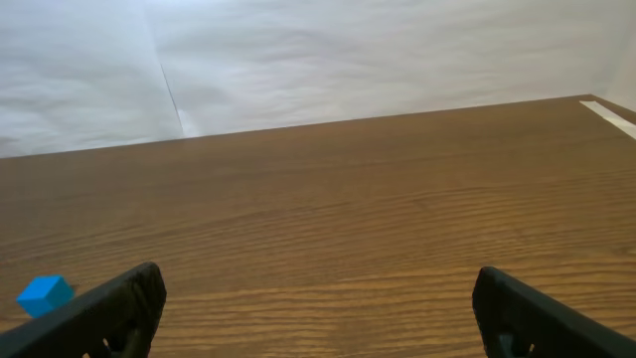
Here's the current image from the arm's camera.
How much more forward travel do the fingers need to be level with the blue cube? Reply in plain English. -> The blue cube: 13.5cm.
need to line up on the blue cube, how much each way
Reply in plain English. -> Go 25.4cm to the left and 15.9cm down.
